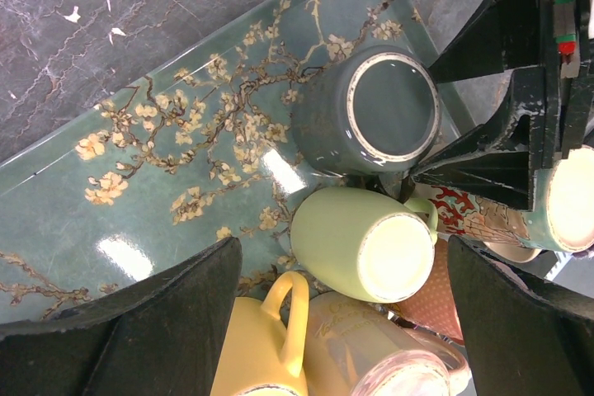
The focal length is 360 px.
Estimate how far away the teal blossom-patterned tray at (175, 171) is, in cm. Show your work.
Actual span: about 17.6 cm
Opposite edges: (147, 74), (273, 280)
Span in pixels = sqrt((273 - 147)^2 + (280 - 74)^2) = 241 px
Distance from the camera = focal length * actual span / span in pixels = 360 * 17.6 / 241 = 26.3 cm
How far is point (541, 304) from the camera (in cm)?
7.8
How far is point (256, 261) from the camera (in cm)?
28.7
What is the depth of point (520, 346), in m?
0.086
